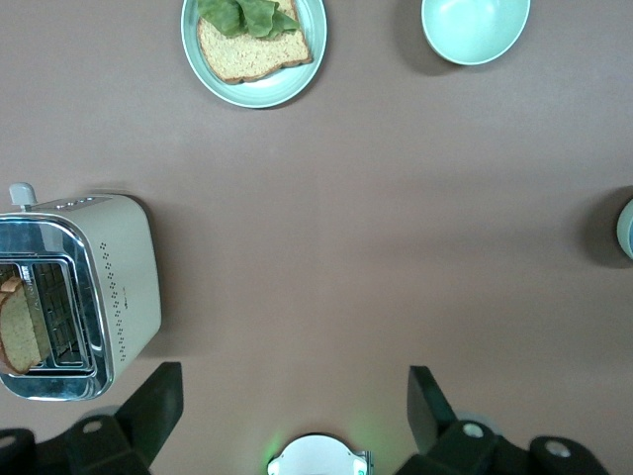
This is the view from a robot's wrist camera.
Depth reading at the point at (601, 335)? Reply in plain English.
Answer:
The distance from the camera to the point at (601, 335) is 651 mm.
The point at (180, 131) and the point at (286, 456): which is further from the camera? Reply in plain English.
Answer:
When the point at (180, 131) and the point at (286, 456) are compared by camera distance, the farther is the point at (286, 456).
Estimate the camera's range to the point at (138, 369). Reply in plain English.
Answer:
The camera's distance to the point at (138, 369) comes out to 687 mm.
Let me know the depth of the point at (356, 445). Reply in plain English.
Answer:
Measured from the camera, the point at (356, 445) is 721 mm away.
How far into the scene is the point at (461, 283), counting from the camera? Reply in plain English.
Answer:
The depth of the point at (461, 283) is 632 mm.
